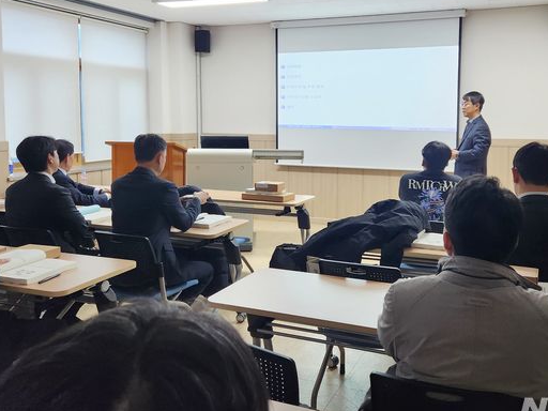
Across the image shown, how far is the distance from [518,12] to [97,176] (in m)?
5.26

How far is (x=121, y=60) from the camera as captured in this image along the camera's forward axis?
779 centimetres

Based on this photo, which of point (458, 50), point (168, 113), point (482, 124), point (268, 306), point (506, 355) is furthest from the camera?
point (168, 113)

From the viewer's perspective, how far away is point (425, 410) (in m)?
1.44

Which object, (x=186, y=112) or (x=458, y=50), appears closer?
(x=458, y=50)

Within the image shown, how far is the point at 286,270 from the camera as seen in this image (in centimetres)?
285

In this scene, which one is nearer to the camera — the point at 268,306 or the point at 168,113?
the point at 268,306

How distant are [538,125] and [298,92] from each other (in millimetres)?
3031

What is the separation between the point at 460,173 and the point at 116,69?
14.6ft

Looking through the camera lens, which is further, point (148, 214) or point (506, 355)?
point (148, 214)

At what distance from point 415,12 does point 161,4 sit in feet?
9.78

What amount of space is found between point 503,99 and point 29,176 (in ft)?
18.0

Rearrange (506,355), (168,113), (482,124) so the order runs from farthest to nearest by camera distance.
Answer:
(168,113), (482,124), (506,355)

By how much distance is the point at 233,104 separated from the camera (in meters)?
8.63

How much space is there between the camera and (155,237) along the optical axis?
3.55m

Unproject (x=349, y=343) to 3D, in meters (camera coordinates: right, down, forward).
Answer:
(0.32, 0.57, 2.54)

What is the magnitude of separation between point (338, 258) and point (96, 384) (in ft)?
8.58

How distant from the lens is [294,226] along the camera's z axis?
797 cm

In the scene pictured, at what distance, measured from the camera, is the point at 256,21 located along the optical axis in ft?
27.0

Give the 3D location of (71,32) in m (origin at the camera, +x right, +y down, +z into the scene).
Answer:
(-2.26, -1.93, 6.94)

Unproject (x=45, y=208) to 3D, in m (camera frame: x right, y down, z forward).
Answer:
(-1.29, 0.02, 3.50)

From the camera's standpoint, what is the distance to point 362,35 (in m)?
7.64

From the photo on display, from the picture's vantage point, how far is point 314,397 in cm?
269
